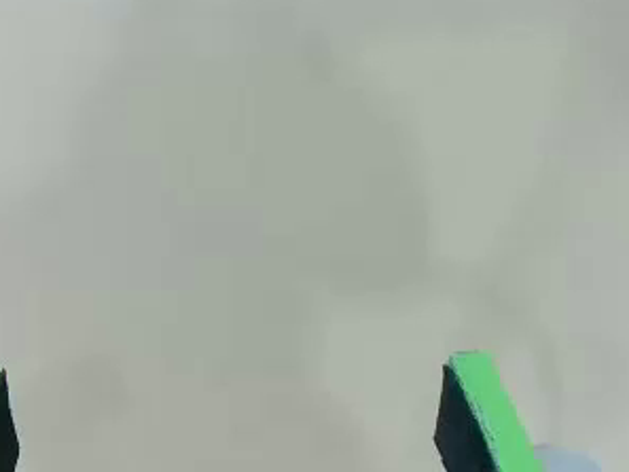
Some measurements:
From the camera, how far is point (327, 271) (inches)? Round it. The depth of point (327, 271) is 10 inches.
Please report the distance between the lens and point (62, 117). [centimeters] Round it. Seen from the camera, point (62, 117) lies at a depth of 25 centimeters.
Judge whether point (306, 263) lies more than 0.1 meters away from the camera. yes
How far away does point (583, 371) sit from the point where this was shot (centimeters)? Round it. From the lens, point (583, 371) is about 25 centimeters away.
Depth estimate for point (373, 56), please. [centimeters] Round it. Looking through the camera, point (373, 56) is about 26 centimeters away.
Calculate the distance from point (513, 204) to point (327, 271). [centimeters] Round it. Point (513, 204) and point (327, 271) sit about 7 centimeters from each other.
